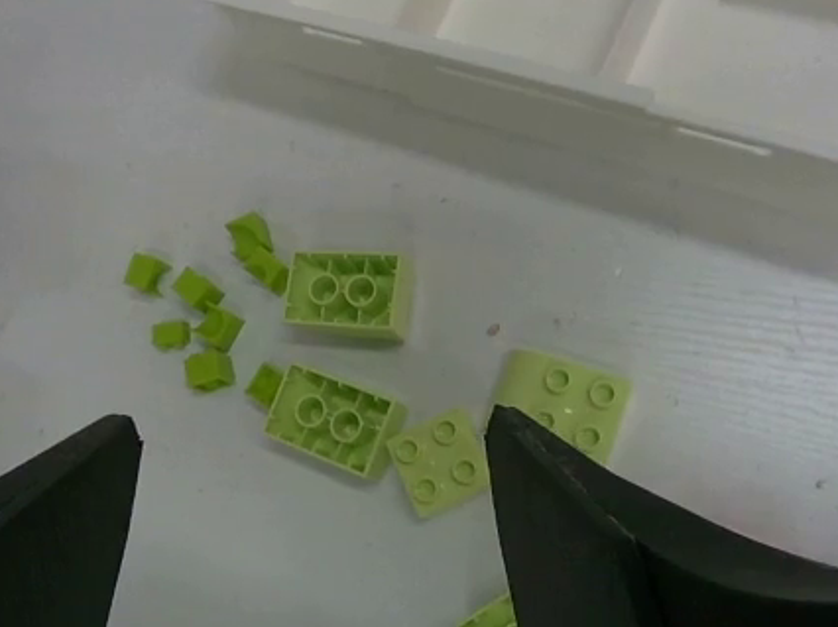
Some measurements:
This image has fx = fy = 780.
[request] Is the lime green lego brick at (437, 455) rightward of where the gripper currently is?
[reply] Yes
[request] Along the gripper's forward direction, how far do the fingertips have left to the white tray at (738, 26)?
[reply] That'd be 20.3 cm.
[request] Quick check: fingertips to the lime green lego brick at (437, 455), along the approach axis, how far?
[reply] Still 6.7 cm.
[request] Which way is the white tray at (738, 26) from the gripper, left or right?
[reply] Right.
